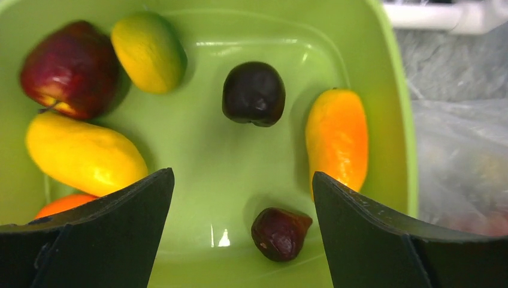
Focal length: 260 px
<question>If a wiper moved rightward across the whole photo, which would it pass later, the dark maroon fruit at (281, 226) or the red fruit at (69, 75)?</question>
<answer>the dark maroon fruit</answer>
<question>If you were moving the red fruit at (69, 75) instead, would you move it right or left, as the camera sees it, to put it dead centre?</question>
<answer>right</answer>
